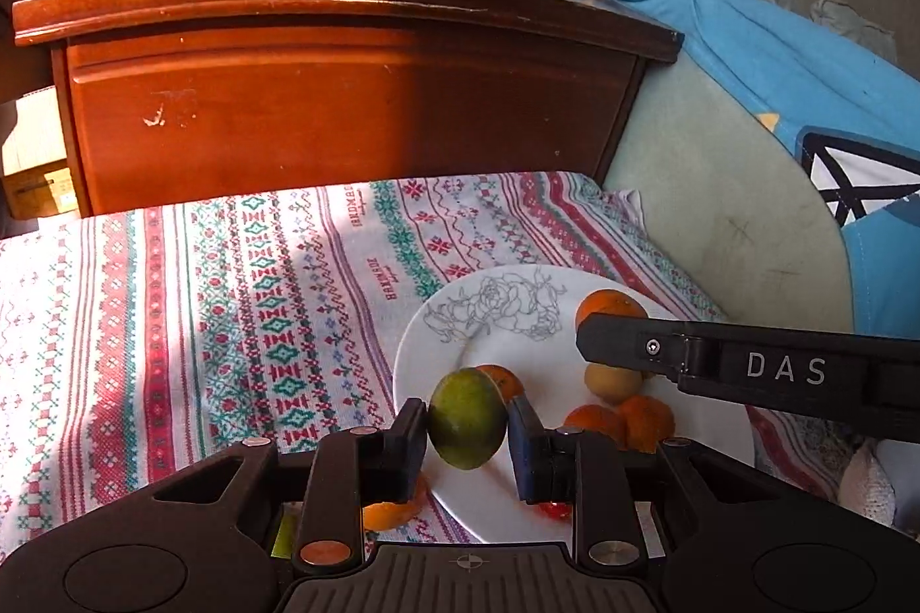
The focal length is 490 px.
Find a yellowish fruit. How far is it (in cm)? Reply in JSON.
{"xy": [614, 384], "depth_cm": 24.7}
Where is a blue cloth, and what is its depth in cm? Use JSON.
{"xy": [893, 256], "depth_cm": 22.1}
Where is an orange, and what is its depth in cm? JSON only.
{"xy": [647, 417], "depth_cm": 22.4}
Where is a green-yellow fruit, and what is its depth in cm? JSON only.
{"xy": [468, 414], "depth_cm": 13.9}
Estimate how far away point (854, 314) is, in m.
0.248
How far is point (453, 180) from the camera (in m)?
0.372
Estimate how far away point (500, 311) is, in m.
0.288
